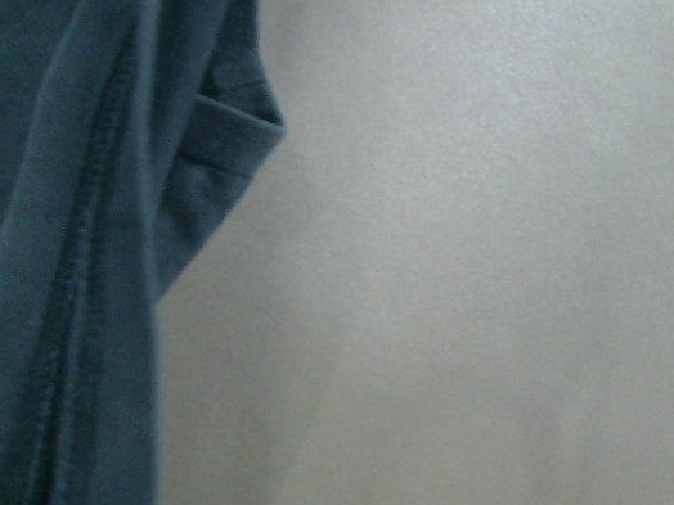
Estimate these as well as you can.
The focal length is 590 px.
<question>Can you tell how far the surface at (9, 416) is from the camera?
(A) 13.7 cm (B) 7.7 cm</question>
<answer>A</answer>
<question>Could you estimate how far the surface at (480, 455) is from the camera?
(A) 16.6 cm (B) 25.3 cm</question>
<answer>A</answer>
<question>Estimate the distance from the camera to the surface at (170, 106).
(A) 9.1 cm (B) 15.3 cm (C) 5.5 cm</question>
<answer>B</answer>
